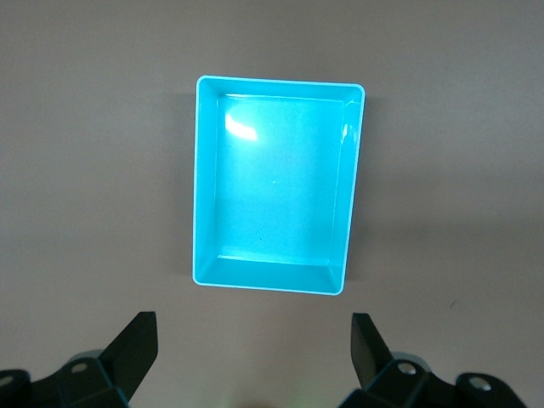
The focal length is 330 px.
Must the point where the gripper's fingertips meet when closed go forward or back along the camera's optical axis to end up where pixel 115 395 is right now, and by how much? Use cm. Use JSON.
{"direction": "back", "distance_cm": 7.6}

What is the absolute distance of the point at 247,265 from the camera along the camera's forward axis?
23.77 inches

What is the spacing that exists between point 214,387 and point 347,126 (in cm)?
57.9

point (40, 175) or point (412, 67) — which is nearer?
point (412, 67)

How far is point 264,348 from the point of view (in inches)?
25.95

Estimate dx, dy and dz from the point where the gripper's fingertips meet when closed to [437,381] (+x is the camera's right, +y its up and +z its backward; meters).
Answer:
(0.065, 0.004, 0.056)

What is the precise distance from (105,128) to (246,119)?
0.825 ft

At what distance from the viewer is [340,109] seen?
0.564 m

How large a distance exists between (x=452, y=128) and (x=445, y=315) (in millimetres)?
354

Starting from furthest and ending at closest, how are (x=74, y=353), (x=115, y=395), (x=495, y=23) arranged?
(x=74, y=353) → (x=495, y=23) → (x=115, y=395)

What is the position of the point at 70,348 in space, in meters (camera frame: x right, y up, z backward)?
(-0.419, -0.289, -0.671)

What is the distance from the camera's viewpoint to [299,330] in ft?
2.129

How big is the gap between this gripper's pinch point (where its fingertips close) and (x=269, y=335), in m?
0.525

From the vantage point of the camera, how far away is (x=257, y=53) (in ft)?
1.810

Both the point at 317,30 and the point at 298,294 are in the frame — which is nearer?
the point at 317,30

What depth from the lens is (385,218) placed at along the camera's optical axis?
60.0cm

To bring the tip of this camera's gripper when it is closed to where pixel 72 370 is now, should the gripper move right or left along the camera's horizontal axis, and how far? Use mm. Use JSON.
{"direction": "left", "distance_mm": 55}

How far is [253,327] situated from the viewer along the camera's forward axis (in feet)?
2.134

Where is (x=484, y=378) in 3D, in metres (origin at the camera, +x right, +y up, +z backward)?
(0.064, -0.052, -0.100)

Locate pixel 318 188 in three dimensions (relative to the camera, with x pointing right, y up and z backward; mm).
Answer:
(78, 35, -592)

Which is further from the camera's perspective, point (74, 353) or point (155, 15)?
point (74, 353)

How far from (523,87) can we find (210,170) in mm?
545

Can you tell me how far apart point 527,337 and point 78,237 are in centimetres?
88.9

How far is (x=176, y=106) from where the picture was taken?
1.878 ft

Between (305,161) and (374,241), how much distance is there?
0.642ft

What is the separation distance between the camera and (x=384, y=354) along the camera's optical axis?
116mm

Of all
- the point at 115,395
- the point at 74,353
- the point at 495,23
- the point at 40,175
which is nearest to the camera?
the point at 115,395
